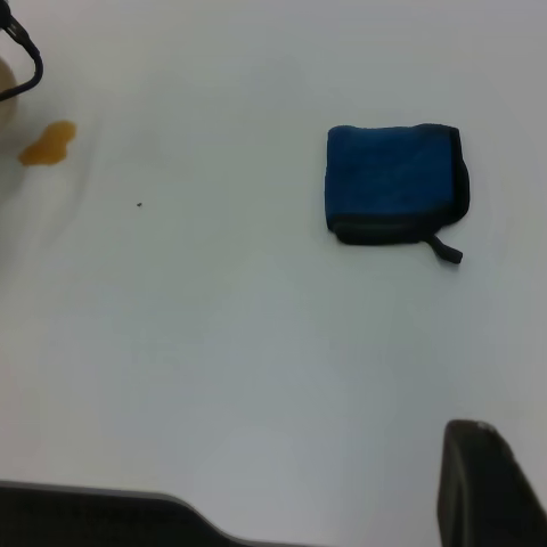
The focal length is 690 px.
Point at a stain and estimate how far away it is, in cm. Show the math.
Location: (47, 150)
Opposite edges: (34, 164), (74, 124)
Apparent size = √((74 - 34)² + (164 - 124)²) = 57 px
Actual size ≈ 5.5 cm
Depth = focal length × actual size / apparent size = 690 × 5.5 / 57 = 66.6 cm
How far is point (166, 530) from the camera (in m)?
0.46
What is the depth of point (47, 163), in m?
0.63
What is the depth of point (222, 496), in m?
0.46
